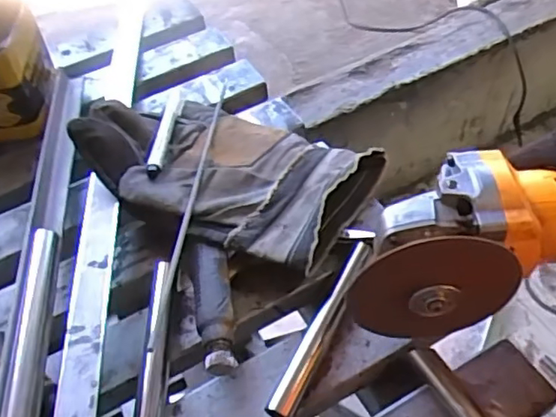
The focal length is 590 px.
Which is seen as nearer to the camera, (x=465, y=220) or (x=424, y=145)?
(x=465, y=220)

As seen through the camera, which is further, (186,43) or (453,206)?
(186,43)

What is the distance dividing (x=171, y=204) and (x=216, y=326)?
0.345ft

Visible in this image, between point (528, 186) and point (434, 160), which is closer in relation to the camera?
point (528, 186)

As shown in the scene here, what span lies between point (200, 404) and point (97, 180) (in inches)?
7.51

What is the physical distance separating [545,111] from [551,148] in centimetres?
152.8

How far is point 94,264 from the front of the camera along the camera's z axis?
41.1 cm

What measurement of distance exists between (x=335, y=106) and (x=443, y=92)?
11.76 inches

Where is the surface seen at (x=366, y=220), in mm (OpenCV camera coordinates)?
(71, 9, 470)

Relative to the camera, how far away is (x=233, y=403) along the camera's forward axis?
14.86 inches

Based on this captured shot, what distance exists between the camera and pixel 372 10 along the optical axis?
1759mm

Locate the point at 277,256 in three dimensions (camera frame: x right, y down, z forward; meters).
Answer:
(0.000, 0.033, 0.406)

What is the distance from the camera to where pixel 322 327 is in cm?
39.1

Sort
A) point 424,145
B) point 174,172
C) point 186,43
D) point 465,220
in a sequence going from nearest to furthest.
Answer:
point 465,220 → point 174,172 → point 186,43 → point 424,145

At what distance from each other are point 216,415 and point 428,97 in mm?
1168

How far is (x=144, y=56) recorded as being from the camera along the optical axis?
0.631 meters

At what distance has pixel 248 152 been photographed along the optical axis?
0.486 meters

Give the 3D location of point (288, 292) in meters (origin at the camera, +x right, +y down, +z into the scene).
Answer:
(0.008, 0.061, 0.432)

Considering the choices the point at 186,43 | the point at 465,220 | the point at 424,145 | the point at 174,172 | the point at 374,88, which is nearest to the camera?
the point at 465,220

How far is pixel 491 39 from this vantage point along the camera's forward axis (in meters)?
1.428

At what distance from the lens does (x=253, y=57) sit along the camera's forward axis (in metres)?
1.689

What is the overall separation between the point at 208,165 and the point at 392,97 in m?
0.954

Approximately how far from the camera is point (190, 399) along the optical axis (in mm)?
381
